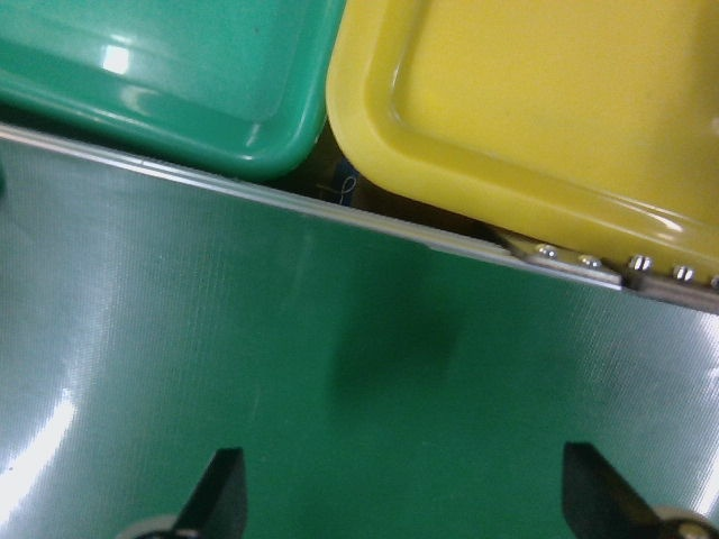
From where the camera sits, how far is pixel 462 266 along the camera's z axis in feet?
0.543

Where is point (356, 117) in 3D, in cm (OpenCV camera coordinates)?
(-0.2, -5.6, 19.1)

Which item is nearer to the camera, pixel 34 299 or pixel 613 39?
pixel 34 299

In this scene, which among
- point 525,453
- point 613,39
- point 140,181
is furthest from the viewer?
point 613,39

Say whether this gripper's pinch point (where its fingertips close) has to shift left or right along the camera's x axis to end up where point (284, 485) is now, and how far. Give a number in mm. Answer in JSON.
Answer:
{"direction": "left", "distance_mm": 40}

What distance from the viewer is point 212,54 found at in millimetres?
214

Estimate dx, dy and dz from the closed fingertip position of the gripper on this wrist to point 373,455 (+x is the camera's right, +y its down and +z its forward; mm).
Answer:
(-8, 8, 25)

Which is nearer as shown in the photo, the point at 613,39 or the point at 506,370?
the point at 506,370

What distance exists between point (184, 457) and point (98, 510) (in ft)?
0.136

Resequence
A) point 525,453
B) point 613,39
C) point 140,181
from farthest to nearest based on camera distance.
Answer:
point 613,39, point 525,453, point 140,181

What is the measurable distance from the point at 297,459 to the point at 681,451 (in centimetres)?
13.6

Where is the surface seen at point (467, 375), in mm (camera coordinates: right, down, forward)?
(36, 36, 176)

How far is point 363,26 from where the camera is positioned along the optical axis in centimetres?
18.4

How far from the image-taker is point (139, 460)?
18.7 cm

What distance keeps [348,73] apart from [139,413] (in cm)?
14.1

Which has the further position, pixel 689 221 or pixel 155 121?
pixel 689 221

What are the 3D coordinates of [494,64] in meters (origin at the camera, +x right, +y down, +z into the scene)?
(0.054, -0.083, 0.212)

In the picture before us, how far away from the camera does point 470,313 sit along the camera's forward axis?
170 mm

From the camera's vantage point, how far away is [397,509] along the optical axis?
0.629ft

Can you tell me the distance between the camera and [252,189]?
165 mm

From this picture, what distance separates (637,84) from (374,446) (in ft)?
0.585

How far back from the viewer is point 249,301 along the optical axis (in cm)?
17.0

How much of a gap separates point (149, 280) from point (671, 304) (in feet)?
0.549

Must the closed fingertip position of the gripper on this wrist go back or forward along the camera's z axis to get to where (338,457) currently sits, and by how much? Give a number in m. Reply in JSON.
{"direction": "forward", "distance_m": 0.026}

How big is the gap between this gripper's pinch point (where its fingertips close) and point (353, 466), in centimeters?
3.3

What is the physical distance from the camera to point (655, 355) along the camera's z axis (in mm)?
173

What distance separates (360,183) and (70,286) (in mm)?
118
